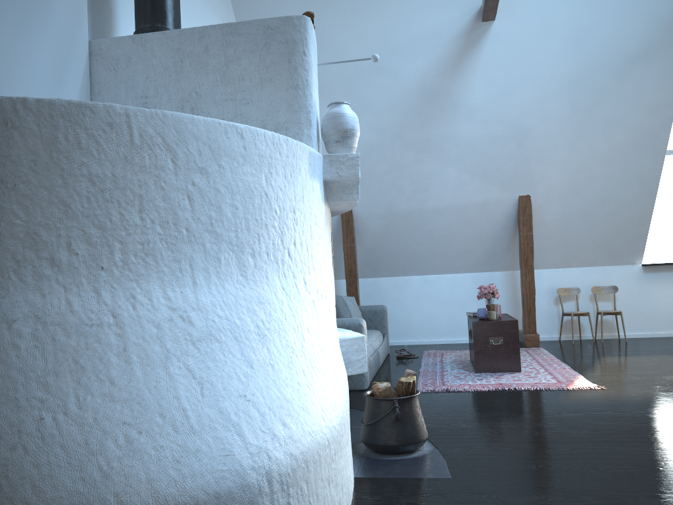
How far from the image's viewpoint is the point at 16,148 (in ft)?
5.97

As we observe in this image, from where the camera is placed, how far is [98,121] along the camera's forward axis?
1.92m

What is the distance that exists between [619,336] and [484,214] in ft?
7.78

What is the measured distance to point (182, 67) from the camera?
3.02 metres

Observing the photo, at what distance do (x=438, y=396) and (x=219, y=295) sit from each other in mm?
2955

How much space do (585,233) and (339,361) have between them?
18.6 ft

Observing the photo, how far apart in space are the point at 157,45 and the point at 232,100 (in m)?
0.52

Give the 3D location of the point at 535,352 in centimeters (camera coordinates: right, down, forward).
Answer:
(229, 114, 669)

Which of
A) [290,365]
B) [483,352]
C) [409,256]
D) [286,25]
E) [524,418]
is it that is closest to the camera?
[290,365]

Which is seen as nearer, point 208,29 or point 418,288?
point 208,29

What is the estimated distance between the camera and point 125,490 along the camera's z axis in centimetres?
153

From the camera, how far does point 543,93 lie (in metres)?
6.32

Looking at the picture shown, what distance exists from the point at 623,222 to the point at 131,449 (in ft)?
23.1

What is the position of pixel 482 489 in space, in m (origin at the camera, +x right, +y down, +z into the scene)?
(0.65, 1.05, 2.59)

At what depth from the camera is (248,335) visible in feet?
6.78

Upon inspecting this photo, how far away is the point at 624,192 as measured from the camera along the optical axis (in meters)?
6.98

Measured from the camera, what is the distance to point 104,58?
3.09 meters

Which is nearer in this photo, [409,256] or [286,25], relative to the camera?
[286,25]

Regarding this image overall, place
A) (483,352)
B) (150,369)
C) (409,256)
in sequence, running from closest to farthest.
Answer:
(150,369) < (483,352) < (409,256)

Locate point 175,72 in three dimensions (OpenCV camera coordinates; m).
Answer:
(-0.83, -0.93, 3.02)

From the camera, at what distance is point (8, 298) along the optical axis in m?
1.76

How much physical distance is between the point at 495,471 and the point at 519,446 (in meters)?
0.43

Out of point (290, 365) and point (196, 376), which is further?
point (290, 365)
